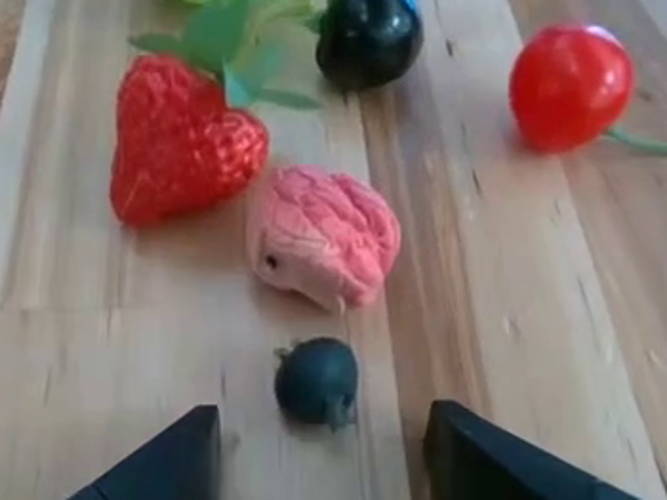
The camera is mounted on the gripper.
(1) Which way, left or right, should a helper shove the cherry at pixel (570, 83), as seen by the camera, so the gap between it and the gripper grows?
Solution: right
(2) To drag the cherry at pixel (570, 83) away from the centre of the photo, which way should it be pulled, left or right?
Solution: right
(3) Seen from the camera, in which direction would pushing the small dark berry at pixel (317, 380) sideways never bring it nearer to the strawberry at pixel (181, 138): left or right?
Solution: right
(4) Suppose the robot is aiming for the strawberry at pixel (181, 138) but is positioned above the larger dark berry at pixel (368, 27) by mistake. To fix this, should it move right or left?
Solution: left
